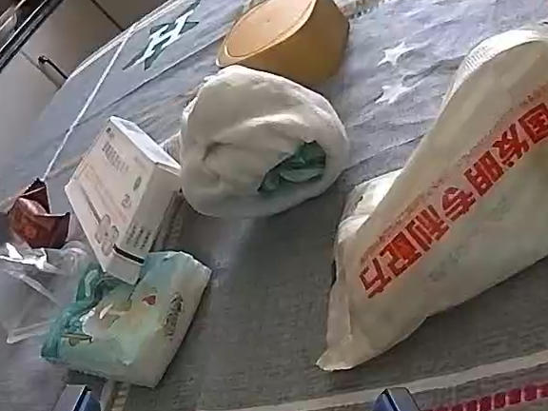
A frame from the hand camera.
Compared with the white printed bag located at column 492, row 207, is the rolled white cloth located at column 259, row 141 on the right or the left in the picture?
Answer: left
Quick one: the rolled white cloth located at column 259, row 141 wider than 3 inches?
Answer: no
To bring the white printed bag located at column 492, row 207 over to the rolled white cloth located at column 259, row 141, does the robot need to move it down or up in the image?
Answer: up
